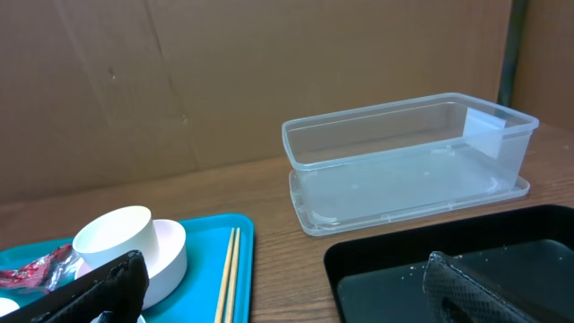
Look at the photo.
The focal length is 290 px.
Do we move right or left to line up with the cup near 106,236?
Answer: left
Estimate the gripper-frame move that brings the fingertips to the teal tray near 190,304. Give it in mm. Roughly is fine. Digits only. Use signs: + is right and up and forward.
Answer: [-103, -203, 150]
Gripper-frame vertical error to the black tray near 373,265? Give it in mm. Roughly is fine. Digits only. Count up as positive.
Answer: -165
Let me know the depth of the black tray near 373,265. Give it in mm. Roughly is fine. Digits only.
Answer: 318
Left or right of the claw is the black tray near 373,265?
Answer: right
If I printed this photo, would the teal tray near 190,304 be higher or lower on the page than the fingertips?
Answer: lower
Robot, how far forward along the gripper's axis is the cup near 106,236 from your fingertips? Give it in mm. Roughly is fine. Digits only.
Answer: 183
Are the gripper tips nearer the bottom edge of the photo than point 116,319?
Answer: no
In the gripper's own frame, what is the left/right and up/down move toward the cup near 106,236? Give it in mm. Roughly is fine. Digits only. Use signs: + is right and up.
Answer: [-199, -138]
